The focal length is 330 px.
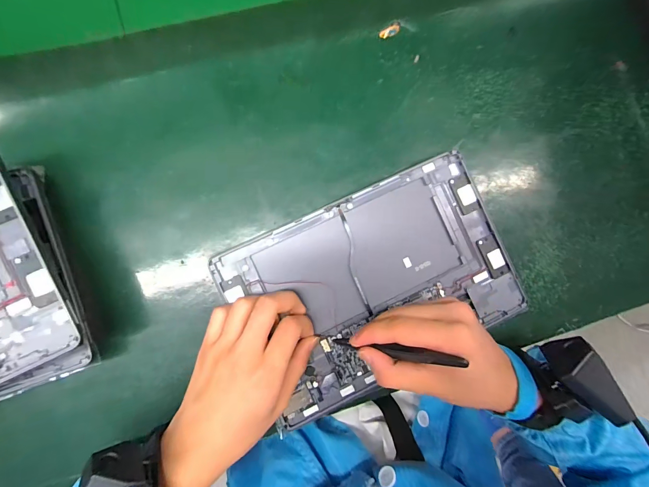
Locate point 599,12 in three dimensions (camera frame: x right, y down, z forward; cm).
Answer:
(28.3, -23.7, 33.9)

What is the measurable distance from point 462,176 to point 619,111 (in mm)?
203

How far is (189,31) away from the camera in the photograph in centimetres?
30.6

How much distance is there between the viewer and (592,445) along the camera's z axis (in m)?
0.26

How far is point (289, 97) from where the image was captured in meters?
0.32

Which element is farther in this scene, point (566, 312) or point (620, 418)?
point (566, 312)

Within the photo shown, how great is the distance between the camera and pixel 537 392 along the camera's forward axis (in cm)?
25.3

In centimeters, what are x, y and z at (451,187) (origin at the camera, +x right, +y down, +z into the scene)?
(12.1, -5.3, 31.5)

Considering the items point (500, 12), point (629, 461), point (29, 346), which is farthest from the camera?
point (500, 12)

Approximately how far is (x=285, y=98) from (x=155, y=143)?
129 mm

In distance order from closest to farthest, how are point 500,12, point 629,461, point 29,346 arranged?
point 29,346, point 629,461, point 500,12

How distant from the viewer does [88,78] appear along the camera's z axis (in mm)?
299

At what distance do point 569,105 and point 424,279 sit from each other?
0.799ft

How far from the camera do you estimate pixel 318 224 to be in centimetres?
30.4

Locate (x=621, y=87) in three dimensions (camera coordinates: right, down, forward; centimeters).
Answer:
(31.9, -16.7, 35.4)

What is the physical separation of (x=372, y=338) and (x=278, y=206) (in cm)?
14.9

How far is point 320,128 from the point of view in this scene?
1.049 feet

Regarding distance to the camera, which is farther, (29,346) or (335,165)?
(335,165)

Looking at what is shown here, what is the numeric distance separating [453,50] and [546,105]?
11.4 cm

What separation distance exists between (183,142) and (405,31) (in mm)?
243

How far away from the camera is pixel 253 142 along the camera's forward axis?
1.037 feet

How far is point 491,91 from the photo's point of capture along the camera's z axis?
0.34 metres

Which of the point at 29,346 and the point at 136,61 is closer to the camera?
the point at 29,346
